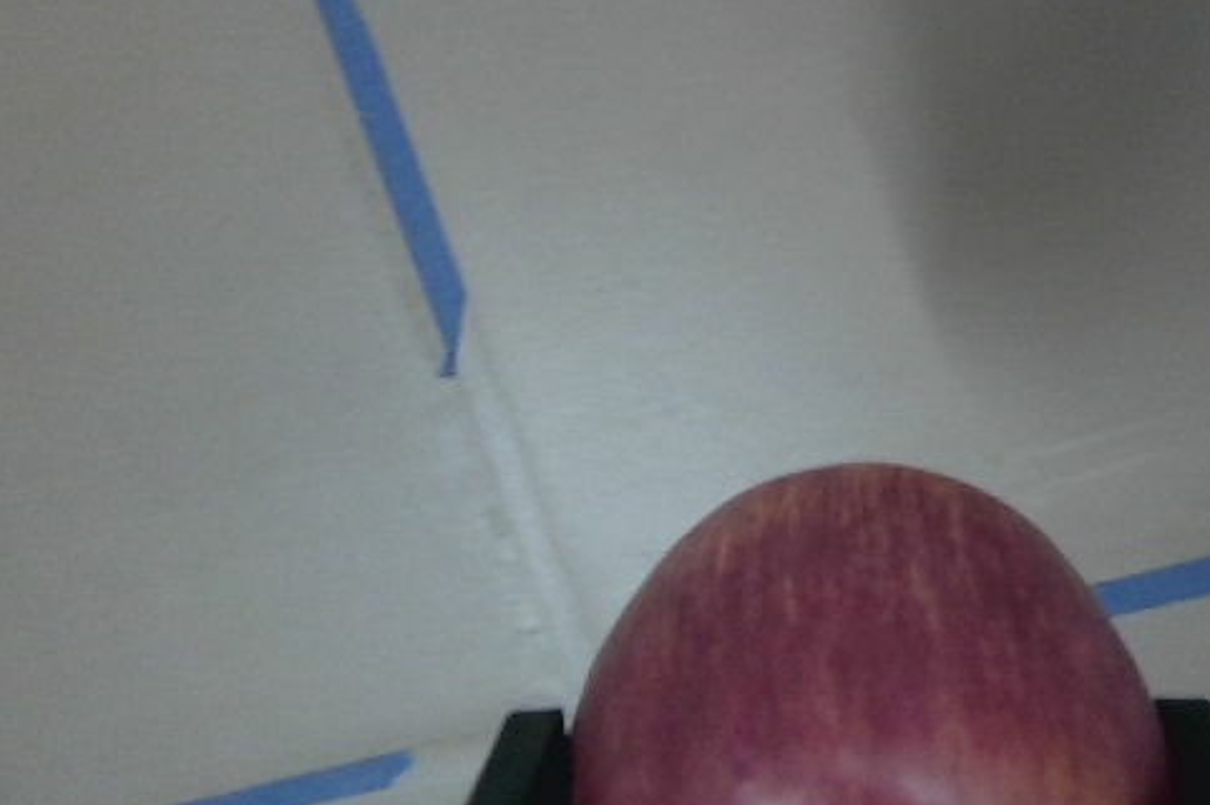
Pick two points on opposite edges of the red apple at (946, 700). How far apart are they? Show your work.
Physical size ≈ 7.0 cm
Endpoints: (582, 700), (1150, 700)
Size in pixels = 1150 − 582 = 568 px
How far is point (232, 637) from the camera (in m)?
0.31
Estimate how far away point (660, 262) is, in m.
0.27
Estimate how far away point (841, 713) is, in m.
0.13
